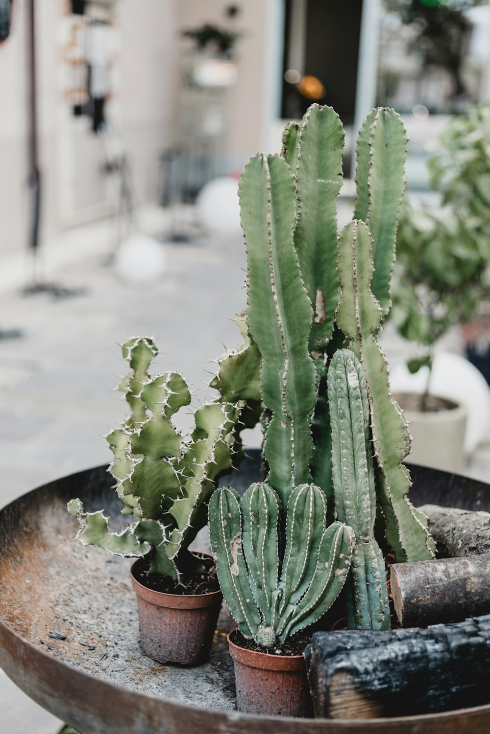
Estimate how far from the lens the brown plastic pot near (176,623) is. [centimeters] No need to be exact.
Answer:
About 154 cm.
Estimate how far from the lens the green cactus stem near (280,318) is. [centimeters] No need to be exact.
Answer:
About 143 cm.
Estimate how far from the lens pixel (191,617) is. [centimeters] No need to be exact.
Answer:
About 154 cm.
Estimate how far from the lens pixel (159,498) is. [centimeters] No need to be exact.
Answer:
About 153 cm.
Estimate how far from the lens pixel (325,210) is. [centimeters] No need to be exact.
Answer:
About 152 cm.
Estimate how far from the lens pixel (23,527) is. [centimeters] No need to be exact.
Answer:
About 165 cm.
